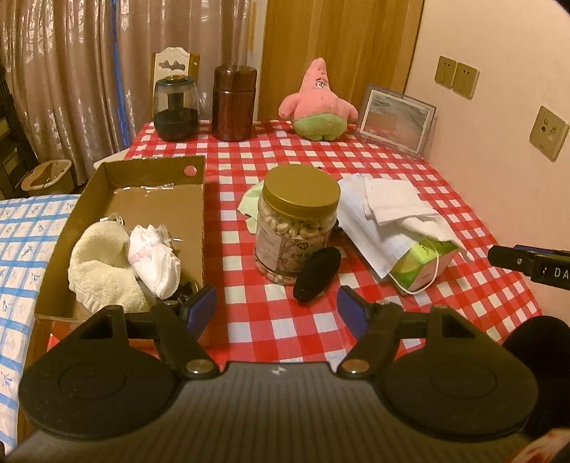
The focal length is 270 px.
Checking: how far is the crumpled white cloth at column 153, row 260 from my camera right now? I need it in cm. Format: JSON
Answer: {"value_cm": 28.9}
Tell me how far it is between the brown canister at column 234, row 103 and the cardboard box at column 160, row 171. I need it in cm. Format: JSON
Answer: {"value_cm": 27.4}
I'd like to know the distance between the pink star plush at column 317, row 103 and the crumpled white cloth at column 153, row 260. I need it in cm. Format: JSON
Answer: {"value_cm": 57.6}
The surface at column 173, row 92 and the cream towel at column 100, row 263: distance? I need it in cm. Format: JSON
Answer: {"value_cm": 49.4}
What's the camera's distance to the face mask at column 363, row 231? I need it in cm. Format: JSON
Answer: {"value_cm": 38.7}
